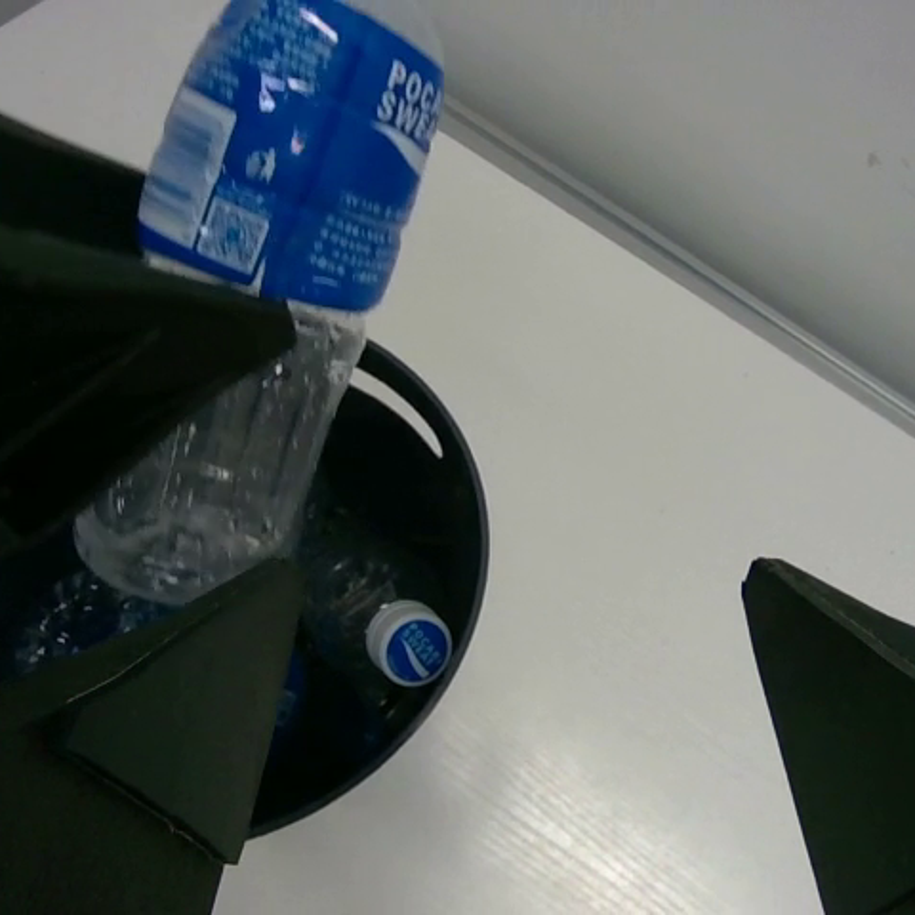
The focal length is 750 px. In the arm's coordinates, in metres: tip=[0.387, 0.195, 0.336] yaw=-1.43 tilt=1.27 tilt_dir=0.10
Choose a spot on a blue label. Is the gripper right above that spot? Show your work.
Blue label: pixel (284, 172)
Where the gripper would land: (461, 725)
Error right in the image ≈ -0.056 m
Error up in the image ≈ 0.093 m
Image right, in the arm's axes = (cos(yaw), sin(yaw)) = (cos(-1.43), sin(-1.43)) = (0.140, -0.990)
Image up, in the arm's axes = (-sin(yaw), cos(yaw)) = (0.990, 0.140)
Move = error right × image right + error up × image up = -0.056 × (0.140, -0.990) + 0.093 × (0.990, 0.140) = (0.084, 0.068) m
Target = tip + move = (0.387, 0.195) + (0.084, 0.068) = (0.471, 0.263) m
Length of the move = √(0.084² + 0.068²) = 0.108 m
Lined up (within 0.02 m)? 0.108 ≥ 0.02, so no
